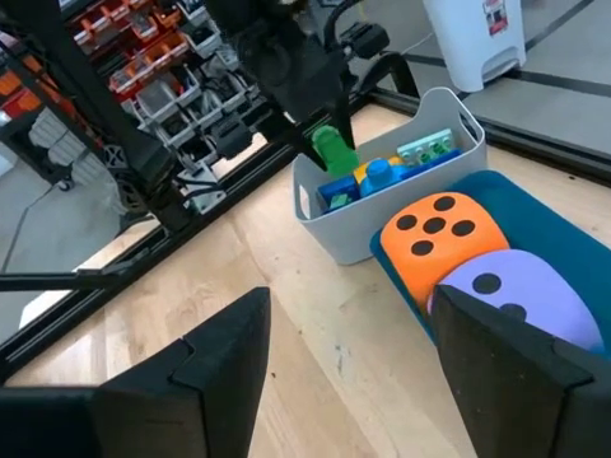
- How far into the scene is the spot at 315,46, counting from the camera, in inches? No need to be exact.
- Looks like 12 inches.
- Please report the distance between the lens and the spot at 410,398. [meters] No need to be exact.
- It's 0.32 meters away.
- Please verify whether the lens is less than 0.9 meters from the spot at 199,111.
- no
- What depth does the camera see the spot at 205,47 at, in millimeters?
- I'd say 2029 millimeters.
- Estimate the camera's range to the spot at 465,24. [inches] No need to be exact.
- About 74 inches from the camera.
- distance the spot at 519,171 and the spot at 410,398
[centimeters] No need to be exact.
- It comes to 26 centimeters.
